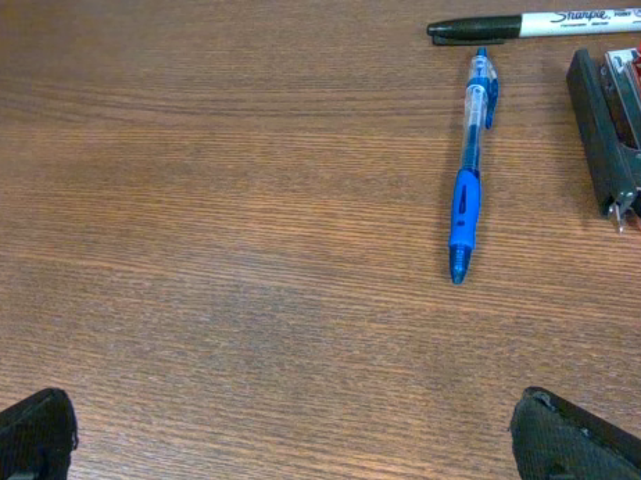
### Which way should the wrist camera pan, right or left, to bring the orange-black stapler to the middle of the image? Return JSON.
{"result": "right"}

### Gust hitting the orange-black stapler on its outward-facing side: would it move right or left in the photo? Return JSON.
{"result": "left"}

